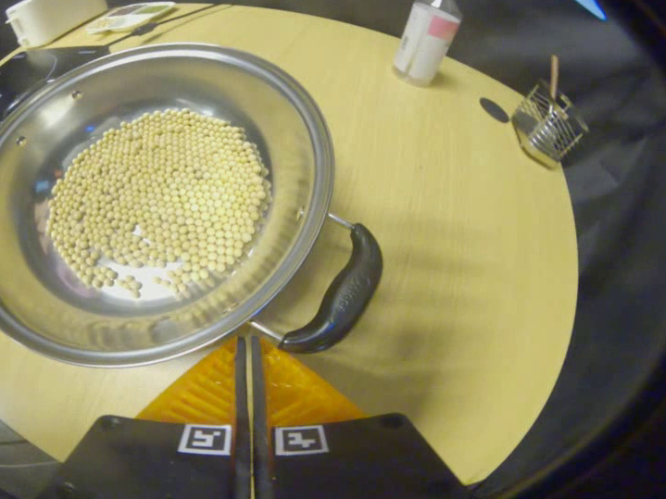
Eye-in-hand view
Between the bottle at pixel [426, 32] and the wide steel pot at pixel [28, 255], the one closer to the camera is the wide steel pot.
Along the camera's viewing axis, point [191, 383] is 95 mm out.
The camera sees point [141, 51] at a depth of 161 mm.
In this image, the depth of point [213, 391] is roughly 93 mm.
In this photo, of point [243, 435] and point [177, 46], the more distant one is point [177, 46].
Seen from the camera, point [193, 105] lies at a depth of 218 mm.
